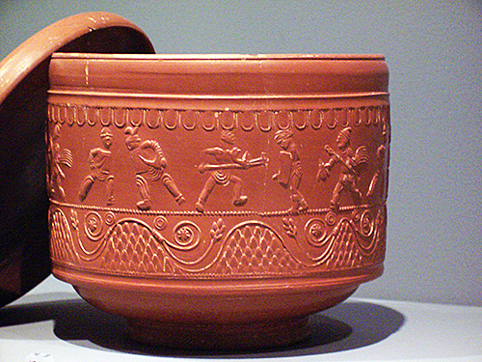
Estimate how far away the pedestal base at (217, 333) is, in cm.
111.9
